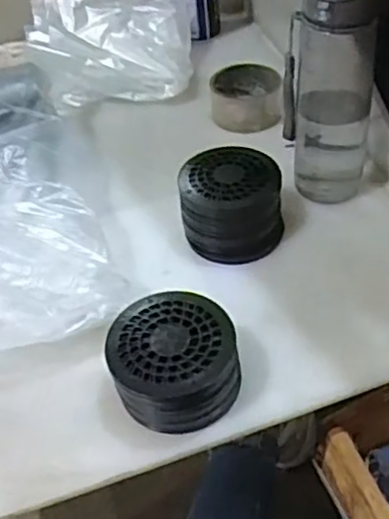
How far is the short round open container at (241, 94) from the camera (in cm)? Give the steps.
Edge pixels: (210, 98), (282, 98)
Actual size ≈ 8.9 cm
Size in pixels = 282 − 210 = 72 px
Focal length ≈ 650 px
Distance from the camera = focal length × actual size / size in pixels = 650 × 8.9 / 72 = 80.3 cm
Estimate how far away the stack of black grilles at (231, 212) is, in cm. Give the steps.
Edge pixels: (231, 146), (231, 264)
Actual size ≈ 11.8 cm
Size in pixels = 264 − 146 = 118 px
Distance from the camera = focal length × actual size / size in pixels = 650 × 11.8 / 118 = 65.0 cm
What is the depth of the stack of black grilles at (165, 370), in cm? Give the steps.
Edge pixels: (173, 290), (173, 434)
Actual size ≈ 11.4 cm
Size in pixels = 434 − 290 = 144 px
Distance from the camera = focal length × actual size / size in pixels = 650 × 11.4 / 144 = 51.5 cm
